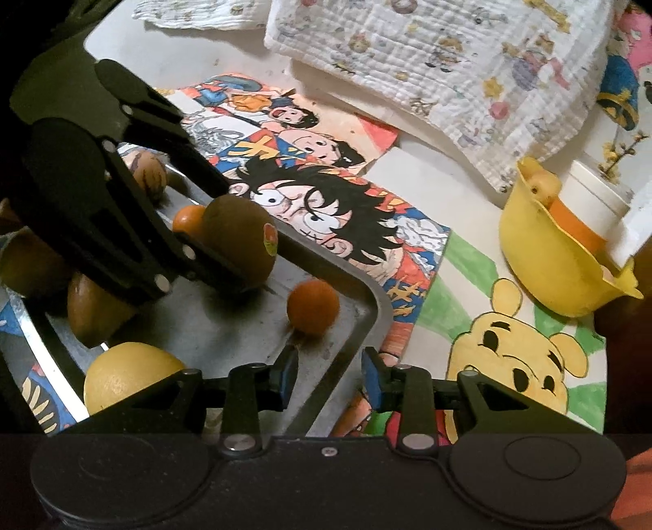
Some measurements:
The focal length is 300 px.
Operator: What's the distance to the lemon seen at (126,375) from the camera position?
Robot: It's 0.098 meters away.
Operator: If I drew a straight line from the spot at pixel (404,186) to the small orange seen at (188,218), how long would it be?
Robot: ~0.264 meters
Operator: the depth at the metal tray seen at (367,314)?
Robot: I'd estimate 0.217 meters.
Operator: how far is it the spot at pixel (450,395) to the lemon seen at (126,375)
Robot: It's about 0.120 meters.
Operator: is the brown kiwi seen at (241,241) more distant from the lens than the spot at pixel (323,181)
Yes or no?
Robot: no
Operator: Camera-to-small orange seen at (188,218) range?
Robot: Roughly 0.201 meters.
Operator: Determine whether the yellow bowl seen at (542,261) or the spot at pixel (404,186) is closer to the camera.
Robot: The yellow bowl seen at (542,261) is in front.
